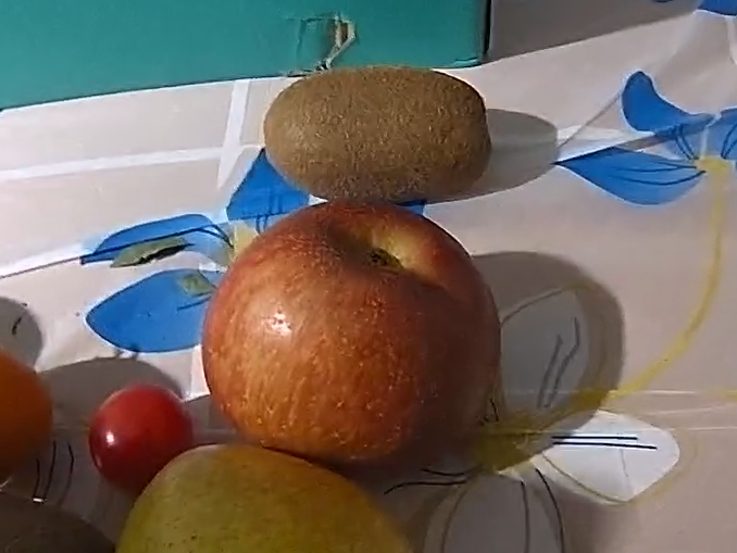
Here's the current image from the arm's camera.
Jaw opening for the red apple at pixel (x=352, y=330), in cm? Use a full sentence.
Width-wise, the red apple at pixel (x=352, y=330) comes in at 6.5 centimeters.

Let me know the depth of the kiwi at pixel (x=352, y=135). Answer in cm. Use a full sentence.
The kiwi at pixel (x=352, y=135) lies at roughly 22.1 centimeters from the camera.

